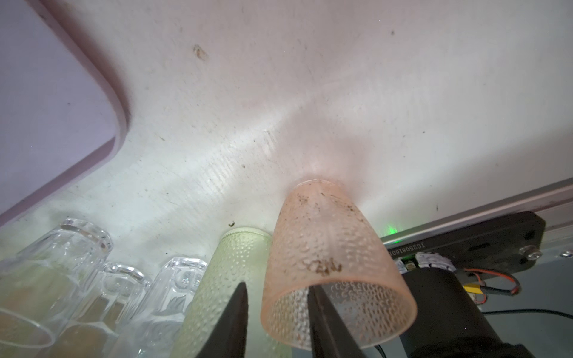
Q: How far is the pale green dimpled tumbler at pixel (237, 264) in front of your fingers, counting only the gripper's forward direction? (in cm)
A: ~4 cm
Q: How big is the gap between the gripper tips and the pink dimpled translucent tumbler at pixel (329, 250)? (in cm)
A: ~3 cm
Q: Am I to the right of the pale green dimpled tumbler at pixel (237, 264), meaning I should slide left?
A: yes
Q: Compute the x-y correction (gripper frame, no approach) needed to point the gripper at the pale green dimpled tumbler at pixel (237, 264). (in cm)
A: 3 cm to the left / 3 cm down
